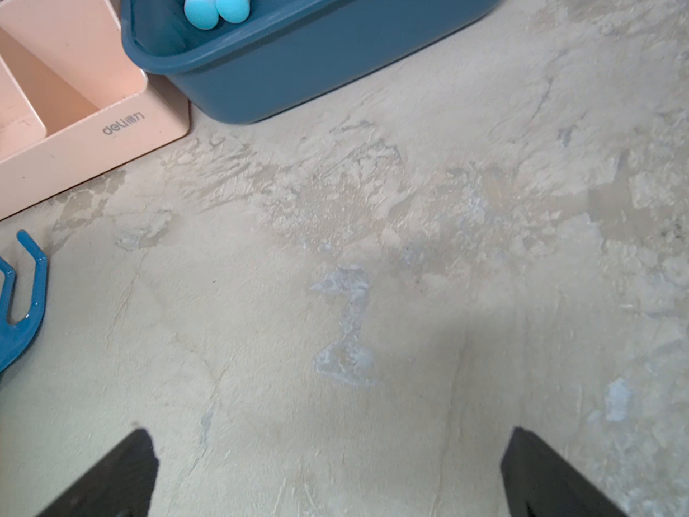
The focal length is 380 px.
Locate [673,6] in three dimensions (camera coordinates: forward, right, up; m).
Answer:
(0.204, 0.176, 0.126)

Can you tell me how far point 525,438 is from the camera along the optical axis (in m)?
0.094

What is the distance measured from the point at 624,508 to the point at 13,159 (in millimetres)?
381

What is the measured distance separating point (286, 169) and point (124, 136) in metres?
0.121

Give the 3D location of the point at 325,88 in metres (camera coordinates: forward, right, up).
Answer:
(0.236, -0.012, 0.101)

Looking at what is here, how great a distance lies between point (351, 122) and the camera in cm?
23.8

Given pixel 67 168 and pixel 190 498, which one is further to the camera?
pixel 67 168

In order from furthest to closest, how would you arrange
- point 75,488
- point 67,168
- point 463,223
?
1. point 67,168
2. point 463,223
3. point 75,488

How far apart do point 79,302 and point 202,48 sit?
18.1cm

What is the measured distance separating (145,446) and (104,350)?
17.5 cm

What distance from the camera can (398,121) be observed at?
0.747ft

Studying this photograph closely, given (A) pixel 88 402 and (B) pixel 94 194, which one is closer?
(A) pixel 88 402

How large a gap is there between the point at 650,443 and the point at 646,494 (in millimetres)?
17

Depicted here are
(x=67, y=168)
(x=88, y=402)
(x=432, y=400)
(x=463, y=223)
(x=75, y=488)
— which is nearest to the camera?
(x=75, y=488)

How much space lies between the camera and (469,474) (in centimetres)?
16.1

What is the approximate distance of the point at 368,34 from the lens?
0.670 ft

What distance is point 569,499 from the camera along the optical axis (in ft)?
0.254

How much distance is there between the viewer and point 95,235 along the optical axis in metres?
0.270

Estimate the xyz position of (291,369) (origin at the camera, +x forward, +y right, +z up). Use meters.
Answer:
(0.196, -0.028, -0.053)

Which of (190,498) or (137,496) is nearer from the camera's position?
(137,496)

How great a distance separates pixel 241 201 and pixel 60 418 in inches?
6.55

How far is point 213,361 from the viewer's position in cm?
21.0

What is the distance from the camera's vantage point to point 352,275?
0.669ft
